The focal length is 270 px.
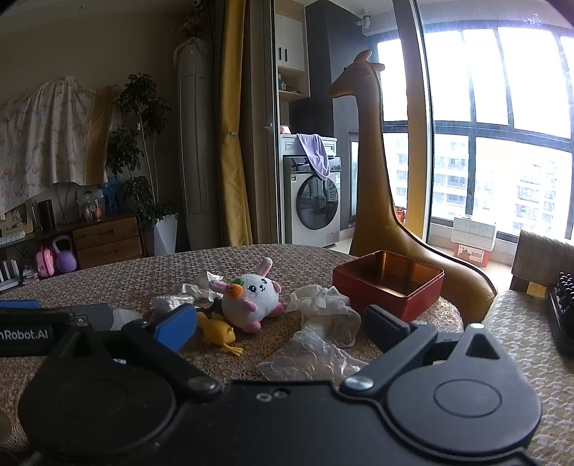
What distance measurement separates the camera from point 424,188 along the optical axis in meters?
0.983

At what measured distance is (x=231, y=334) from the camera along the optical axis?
397mm

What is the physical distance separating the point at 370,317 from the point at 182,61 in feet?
6.958

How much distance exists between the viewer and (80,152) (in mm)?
1446

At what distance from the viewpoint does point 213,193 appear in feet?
6.106

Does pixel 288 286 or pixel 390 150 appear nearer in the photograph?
pixel 288 286

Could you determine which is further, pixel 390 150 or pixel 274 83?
pixel 390 150

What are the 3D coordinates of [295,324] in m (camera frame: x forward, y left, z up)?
(0.448, -0.024, -0.137)

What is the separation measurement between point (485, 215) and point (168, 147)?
272.6 cm

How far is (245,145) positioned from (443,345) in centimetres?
185.2

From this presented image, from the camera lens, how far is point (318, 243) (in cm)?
225.6

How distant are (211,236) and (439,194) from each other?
2.089m

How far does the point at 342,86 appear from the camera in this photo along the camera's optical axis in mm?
914

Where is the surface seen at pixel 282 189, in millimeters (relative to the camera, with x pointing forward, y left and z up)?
(1879, -3, 394)

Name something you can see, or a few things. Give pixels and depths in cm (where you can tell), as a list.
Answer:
- yellow rubber chicken (219,332): 38.8 cm
- chair (520,315)
- clear plastic wrap (309,358)
- black brush (561,305)
- white plush bunny (253,299): 41.7 cm
- crumpled white cloth (323,305): 40.8 cm

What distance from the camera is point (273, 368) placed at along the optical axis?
33.9cm

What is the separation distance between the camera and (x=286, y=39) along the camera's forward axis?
198.2 cm
